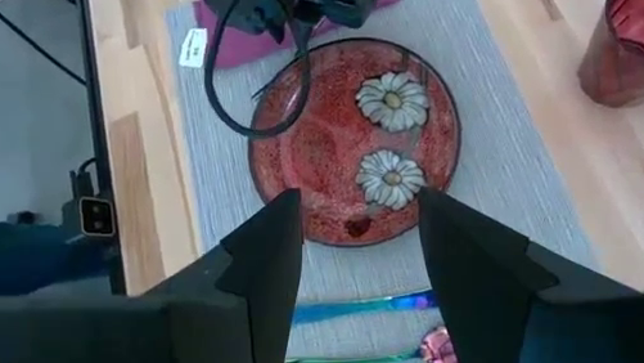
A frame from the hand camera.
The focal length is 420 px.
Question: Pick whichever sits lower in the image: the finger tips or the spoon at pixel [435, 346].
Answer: In the image, the spoon at pixel [435, 346] appears lower than the finger tips.

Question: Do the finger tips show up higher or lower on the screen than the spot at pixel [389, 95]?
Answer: In the shot, the finger tips appear lower than the spot at pixel [389, 95].

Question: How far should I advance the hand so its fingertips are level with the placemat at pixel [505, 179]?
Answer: That'd be 254 mm.

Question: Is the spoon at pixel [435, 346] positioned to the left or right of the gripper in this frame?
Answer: Right, no doubt.

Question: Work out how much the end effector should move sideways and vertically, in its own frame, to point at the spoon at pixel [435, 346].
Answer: The sideways and vertical offset from the gripper's axis to the spoon at pixel [435, 346] is 86 mm to the right and 240 mm down.

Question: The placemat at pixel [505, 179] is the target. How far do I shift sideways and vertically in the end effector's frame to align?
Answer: The gripper should go 159 mm to the right and 117 mm down.

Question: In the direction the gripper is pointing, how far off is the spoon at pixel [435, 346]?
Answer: It's 178 mm.

